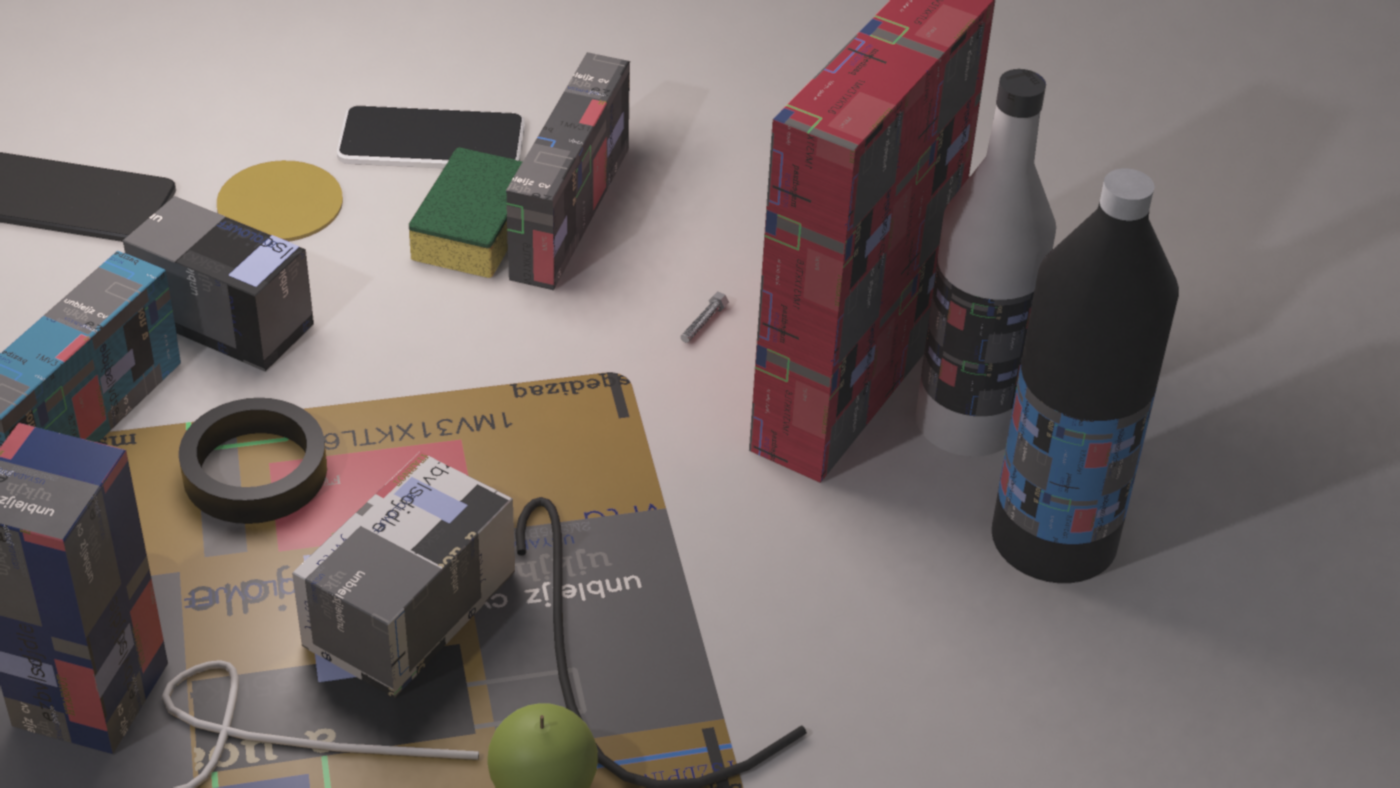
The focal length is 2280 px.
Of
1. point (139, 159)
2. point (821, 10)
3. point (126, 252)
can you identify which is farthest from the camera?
point (821, 10)

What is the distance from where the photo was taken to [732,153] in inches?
73.92

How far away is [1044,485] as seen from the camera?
1491mm

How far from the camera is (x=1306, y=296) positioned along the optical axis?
1.77 metres

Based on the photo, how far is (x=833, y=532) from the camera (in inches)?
61.98

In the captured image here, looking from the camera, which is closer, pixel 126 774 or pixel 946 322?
pixel 126 774

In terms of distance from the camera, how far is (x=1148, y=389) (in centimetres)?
144.0

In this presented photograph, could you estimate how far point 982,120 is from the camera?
6.307 ft

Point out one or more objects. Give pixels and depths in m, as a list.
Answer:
- bolt (705, 315): 1.718 m

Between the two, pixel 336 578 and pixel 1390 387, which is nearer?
pixel 336 578

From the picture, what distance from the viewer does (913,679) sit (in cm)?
148.3

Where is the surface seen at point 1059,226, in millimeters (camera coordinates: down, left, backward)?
(-134, -288, -1824)

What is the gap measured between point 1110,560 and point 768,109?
556 mm

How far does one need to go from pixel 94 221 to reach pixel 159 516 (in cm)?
32.0

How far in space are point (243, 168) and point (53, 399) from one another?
14.11 inches

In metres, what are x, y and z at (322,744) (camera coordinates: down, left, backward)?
(0.219, 0.236, -1.421)

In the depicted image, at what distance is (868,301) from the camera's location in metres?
1.54

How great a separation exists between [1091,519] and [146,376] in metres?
0.68
